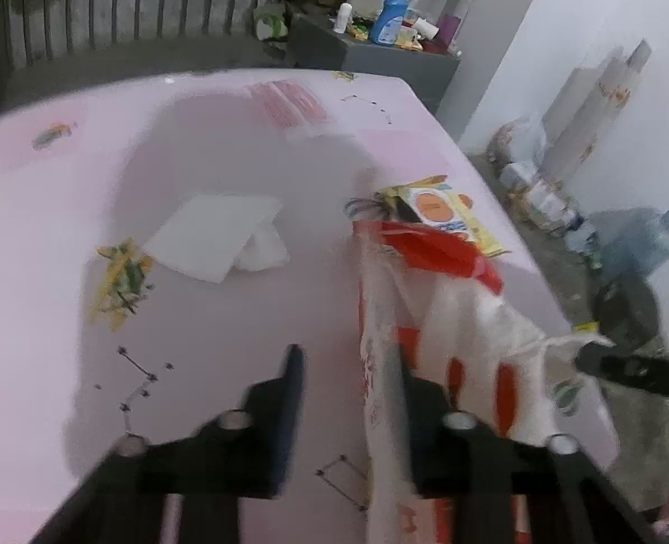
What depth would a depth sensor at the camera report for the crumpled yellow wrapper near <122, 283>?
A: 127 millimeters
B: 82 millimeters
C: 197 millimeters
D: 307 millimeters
C: 197 millimeters
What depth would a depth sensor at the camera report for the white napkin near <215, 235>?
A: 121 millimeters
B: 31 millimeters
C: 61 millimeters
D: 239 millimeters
D: 239 millimeters
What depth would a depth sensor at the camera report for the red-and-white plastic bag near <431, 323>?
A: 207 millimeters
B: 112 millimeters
A: 207 millimeters
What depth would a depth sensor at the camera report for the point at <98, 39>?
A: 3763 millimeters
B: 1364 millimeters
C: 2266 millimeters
B: 1364 millimeters
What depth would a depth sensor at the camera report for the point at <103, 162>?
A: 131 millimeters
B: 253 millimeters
B: 253 millimeters
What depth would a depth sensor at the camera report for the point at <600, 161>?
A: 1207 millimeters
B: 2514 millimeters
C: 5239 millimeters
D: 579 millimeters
A: 1207 millimeters
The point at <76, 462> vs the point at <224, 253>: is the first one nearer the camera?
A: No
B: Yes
B: Yes
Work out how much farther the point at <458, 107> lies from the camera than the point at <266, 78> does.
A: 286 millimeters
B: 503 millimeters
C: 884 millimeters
C: 884 millimeters
